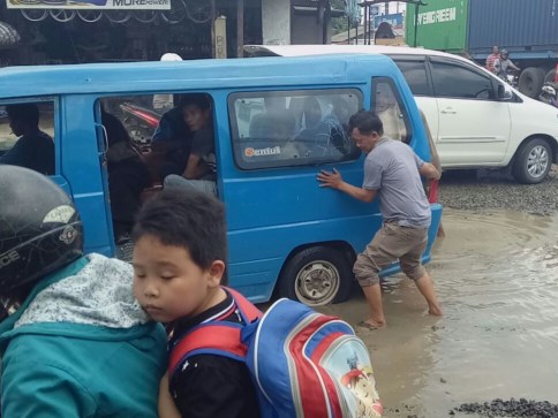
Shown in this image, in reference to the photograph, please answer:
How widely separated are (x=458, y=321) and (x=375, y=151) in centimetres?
150

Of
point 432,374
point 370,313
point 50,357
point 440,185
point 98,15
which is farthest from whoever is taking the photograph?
point 98,15

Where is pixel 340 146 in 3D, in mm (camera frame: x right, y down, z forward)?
(458, -462, 4846)

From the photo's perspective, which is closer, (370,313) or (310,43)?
(370,313)

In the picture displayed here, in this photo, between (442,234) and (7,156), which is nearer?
(7,156)

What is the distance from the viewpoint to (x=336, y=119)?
15.9 ft

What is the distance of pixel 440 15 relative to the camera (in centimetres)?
2392

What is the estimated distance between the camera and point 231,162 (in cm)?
452

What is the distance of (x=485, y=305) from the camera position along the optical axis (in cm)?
530

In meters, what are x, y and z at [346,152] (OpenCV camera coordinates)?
(0.50, -0.42, 4.87)

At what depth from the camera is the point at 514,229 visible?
7296mm

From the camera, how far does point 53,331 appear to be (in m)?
1.22

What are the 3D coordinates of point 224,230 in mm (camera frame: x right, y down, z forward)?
(-125, 50, 1503)

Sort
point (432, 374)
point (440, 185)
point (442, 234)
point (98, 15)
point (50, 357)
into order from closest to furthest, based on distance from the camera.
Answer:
point (50, 357) → point (432, 374) → point (442, 234) → point (440, 185) → point (98, 15)

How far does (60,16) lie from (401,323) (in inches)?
514

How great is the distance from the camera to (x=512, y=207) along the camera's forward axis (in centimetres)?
813

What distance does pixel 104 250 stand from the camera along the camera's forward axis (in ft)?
14.0

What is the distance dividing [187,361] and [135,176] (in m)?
4.05

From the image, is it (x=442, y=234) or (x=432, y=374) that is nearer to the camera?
(x=432, y=374)

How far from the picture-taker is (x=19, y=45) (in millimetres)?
16383

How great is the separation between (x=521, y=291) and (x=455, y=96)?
3642 millimetres

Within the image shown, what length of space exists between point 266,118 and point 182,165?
1.13 metres

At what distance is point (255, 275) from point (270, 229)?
0.36 metres
